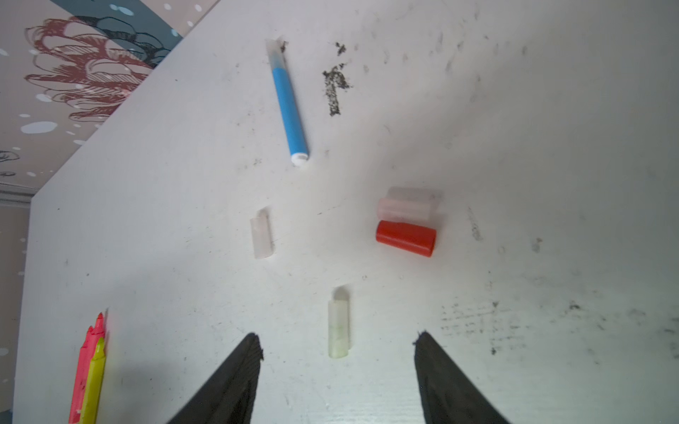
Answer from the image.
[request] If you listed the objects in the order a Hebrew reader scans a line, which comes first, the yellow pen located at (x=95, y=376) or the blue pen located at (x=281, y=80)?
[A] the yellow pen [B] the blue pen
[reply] B
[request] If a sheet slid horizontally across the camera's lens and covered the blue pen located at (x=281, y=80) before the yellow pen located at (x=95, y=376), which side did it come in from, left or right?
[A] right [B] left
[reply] A
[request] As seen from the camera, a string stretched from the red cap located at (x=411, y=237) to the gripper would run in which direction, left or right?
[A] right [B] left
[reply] B
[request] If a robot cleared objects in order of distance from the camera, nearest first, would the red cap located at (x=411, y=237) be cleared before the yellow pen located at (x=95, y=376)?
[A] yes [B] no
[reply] A
